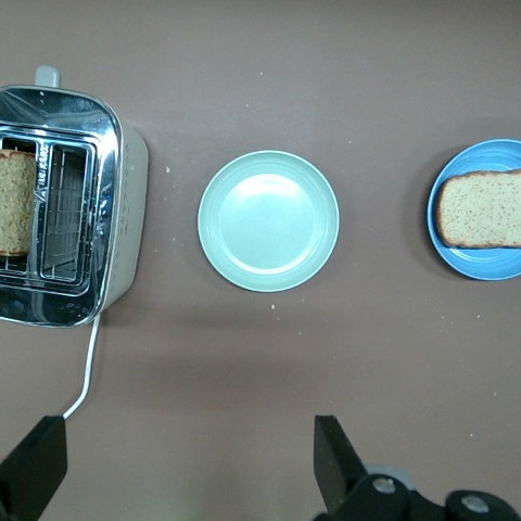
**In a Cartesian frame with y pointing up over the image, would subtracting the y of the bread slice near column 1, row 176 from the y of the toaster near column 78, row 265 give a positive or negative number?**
negative

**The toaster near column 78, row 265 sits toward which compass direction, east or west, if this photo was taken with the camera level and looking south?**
east

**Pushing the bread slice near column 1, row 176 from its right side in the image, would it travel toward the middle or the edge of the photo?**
the edge

